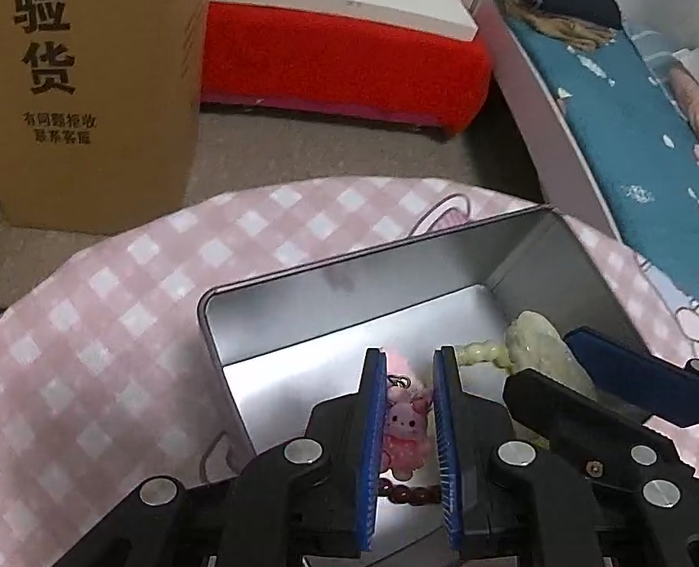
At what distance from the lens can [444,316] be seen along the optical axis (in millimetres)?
220

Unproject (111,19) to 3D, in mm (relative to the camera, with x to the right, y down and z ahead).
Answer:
(-360, -367, 545)

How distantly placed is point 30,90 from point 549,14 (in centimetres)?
122.4

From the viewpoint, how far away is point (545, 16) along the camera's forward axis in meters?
1.039

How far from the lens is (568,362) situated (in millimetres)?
144

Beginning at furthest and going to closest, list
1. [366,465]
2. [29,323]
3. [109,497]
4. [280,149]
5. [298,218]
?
[280,149]
[298,218]
[29,323]
[109,497]
[366,465]

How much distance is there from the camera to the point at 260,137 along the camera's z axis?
1204 mm

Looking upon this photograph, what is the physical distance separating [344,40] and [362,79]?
13.5cm

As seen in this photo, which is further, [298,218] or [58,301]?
[298,218]

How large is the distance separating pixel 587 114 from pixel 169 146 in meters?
0.884

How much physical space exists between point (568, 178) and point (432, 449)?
3.045 feet

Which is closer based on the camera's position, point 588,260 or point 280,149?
point 588,260

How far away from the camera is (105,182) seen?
829 millimetres

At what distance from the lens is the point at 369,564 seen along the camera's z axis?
15.3cm

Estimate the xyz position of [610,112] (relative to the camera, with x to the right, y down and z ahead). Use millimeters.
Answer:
(623, -409, 960)

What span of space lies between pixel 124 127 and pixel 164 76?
0.428ft

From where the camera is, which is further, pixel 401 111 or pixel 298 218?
pixel 401 111

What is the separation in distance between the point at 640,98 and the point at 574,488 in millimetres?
1373

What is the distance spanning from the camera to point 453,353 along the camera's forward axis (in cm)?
11.6

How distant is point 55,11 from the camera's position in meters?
0.506

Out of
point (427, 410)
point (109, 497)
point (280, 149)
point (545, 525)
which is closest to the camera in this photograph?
point (545, 525)

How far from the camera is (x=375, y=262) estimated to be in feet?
0.498

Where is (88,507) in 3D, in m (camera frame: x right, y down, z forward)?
(-0.099, 0.084, 0.142)
